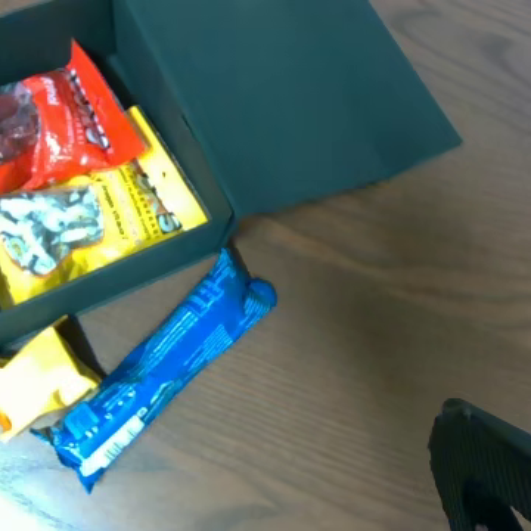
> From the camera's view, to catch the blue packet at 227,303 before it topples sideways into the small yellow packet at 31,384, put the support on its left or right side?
left
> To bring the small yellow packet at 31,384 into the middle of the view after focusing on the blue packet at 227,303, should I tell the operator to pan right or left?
left
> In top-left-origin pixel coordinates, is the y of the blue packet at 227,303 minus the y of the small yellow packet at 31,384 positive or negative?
negative
